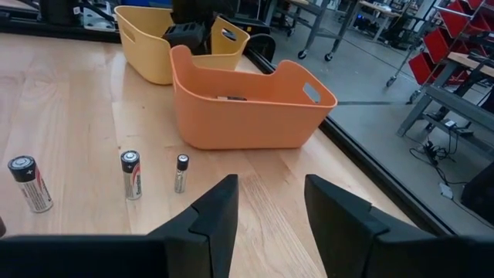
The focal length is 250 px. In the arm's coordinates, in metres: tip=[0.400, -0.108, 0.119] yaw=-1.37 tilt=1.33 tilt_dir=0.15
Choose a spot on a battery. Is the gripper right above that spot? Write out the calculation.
Battery: at (23, 167)
Going straight down, the gripper lands: below the picture
Gap right in the picture ≈ -0.153 m
Gap up in the picture ≈ 0.049 m
Picture right, in the arm's axes = (cos(yaw), sin(yaw)) = (cos(-1.37), sin(-1.37)) = (0.199, -0.980)
Picture up, in the arm's axes = (-sin(yaw), cos(yaw)) = (0.980, 0.199)
Move = gap right × picture right + gap up × picture up = -0.153 × (0.199, -0.980) + 0.049 × (0.980, 0.199) = (0.018, 0.160) m
New position = tip + move = (0.400, -0.108) + (0.018, 0.160) = (0.418, 0.052) m
Length of the move = √(0.018² + 0.160²) = 0.161 m
Lined up (within 0.02 m)? 0.161 ≥ 0.02, so no
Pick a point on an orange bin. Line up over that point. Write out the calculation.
Orange bin: at (272, 118)
Going straight down, the gripper lands: below the picture
Gap right in the picture ≈ 0.028 m
Gap up in the picture ≈ 0.170 m
Picture right, in the arm's axes = (cos(yaw), sin(yaw)) = (cos(-1.37), sin(-1.37)) = (0.199, -0.980)
Picture up, in the arm's axes = (-sin(yaw), cos(yaw)) = (0.980, 0.199)
Move = gap right × picture right + gap up × picture up = 0.028 × (0.199, -0.980) + 0.170 × (0.980, 0.199) = (0.172, 0.006) m
New position = tip + move = (0.400, -0.108) + (0.172, 0.006) = (0.572, -0.102) m
Length of the move = √(0.172² + 0.006²) = 0.172 m
Lined up before moving (within 0.02 m)? 0.172 ≥ 0.02, so no
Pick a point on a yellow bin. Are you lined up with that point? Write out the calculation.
Yellow bin: at (144, 22)
Going straight down, the gripper lands: below the picture
Gap right in the picture ≈ -0.189 m
Gap up in the picture ≈ 0.390 m
Picture right, in the arm's axes = (cos(yaw), sin(yaw)) = (cos(-1.37), sin(-1.37)) = (0.199, -0.980)
Picture up, in the arm's axes = (-sin(yaw), cos(yaw)) = (0.980, 0.199)
Move = gap right × picture right + gap up × picture up = -0.189 × (0.199, -0.980) + 0.390 × (0.980, 0.199) = (0.345, 0.263) m
New position = tip + move = (0.400, -0.108) + (0.345, 0.263) = (0.745, 0.155) m
Length of the move = √(0.345² + 0.263²) = 0.434 m
Lined up (within 0.02 m)? 0.434 ≥ 0.02, so no
